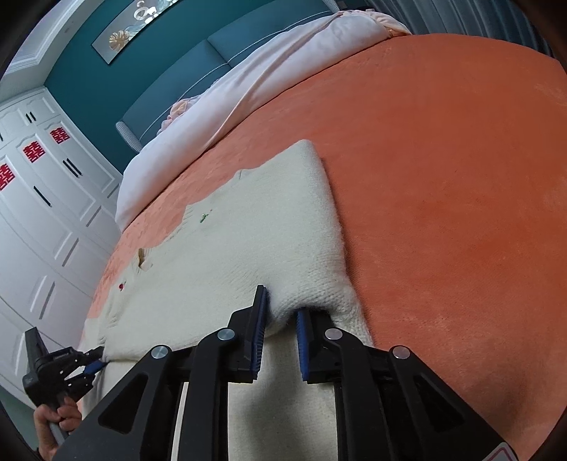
1. Which is closer to the camera if you compare pixel x=302, y=277 and pixel x=400, y=95? Reply in plain English.
Between pixel x=302, y=277 and pixel x=400, y=95, the lens is nearest to pixel x=302, y=277.
2. how far away is pixel x=293, y=116 from the camera in this shot
Reply in plain English.
Pixel x=293, y=116 sits 37.4 cm from the camera.
3. How far away from the viewer does pixel x=161, y=254 sit? Reply in plain English.
The range from the camera to pixel x=161, y=254 is 28.5 cm.
4. Length of the straight line joining pixel x=347, y=245 and pixel x=161, y=254? Reply in plain English.
The segment joining pixel x=347, y=245 and pixel x=161, y=254 has a length of 26.6 cm.
5. Depth reading at pixel x=238, y=346? Reply in plain English.
The camera sees pixel x=238, y=346 at a depth of 7.4 cm.
6. I'm trying to figure out if pixel x=347, y=245 or pixel x=229, y=87 is closer to the camera. Which? Reply in plain English.
Between pixel x=347, y=245 and pixel x=229, y=87, the one that comes first in depth is pixel x=347, y=245.
7. distance pixel x=400, y=95 and pixel x=238, y=346
Reply in plain English.
Straight-line distance, pixel x=400, y=95 to pixel x=238, y=346: 32.0 cm.
